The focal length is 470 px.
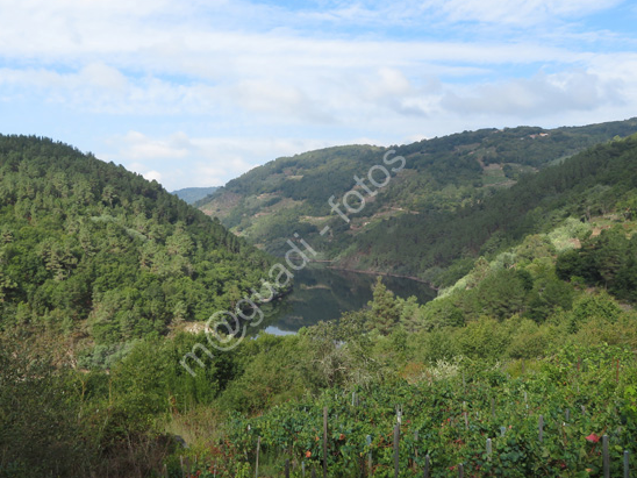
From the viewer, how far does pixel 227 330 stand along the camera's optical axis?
51.4 m

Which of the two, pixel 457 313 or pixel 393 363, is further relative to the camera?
pixel 457 313

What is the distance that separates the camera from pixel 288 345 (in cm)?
3206

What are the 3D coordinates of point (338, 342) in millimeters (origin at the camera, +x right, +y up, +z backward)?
(782, -4147, -18366)

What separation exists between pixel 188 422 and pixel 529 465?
9.41 metres

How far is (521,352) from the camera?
26259mm

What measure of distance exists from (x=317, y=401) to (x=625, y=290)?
39.8m

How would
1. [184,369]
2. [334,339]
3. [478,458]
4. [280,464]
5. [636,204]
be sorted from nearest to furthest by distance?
[478,458] → [280,464] → [334,339] → [184,369] → [636,204]

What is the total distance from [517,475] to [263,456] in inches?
224

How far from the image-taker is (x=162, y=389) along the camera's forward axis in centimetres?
1772

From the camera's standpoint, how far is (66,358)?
974cm

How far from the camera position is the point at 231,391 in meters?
20.6

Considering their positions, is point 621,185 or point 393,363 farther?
point 621,185

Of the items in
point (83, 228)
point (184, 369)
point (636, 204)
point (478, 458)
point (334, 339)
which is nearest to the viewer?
point (478, 458)

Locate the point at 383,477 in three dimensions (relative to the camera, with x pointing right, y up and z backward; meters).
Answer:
(1.04, -3.89, -7.41)

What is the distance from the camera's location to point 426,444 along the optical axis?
7.16 metres

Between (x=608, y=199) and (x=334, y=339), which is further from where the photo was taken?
(x=608, y=199)

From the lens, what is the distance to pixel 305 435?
8425 millimetres

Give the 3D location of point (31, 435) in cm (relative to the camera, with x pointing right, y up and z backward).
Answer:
(-390, -267, -597)

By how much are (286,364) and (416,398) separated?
35.8 feet

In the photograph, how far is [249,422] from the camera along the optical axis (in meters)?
9.95

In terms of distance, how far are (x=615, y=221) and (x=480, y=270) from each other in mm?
17328

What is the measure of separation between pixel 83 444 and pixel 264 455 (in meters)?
3.96
